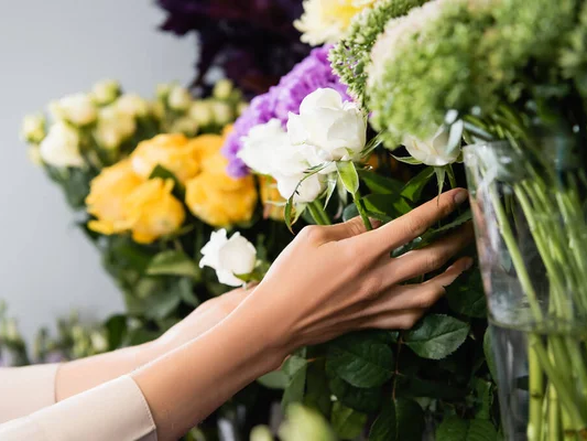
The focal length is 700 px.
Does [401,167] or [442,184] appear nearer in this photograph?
[442,184]

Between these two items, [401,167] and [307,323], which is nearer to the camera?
[307,323]

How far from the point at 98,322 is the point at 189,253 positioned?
0.41 m

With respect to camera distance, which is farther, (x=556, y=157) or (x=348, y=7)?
(x=348, y=7)

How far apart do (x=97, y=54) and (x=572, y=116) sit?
0.99 m

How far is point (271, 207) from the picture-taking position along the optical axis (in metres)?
0.70

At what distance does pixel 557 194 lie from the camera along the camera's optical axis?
12.8 inches

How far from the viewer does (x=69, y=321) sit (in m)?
1.19

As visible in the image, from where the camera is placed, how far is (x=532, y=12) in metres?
0.28

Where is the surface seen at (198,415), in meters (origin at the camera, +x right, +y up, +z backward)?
(-0.06, -0.13, -0.48)

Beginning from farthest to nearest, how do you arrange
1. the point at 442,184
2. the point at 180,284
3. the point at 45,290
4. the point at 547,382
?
the point at 45,290
the point at 180,284
the point at 442,184
the point at 547,382

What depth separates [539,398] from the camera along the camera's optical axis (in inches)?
13.9

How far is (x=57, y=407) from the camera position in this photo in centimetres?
48

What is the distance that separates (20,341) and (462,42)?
954 millimetres

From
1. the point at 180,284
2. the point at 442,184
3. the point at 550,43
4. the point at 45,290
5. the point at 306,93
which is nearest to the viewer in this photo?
the point at 550,43

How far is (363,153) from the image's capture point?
0.45 m

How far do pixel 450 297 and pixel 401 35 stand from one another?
0.70ft

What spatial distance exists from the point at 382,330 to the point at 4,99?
949 millimetres

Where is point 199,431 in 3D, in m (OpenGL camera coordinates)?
(-0.12, -0.26, -0.88)

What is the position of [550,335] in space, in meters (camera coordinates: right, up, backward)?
(0.12, -0.06, -0.34)

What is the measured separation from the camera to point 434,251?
0.47 meters

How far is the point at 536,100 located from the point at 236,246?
29 cm

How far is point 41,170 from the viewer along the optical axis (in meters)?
1.23
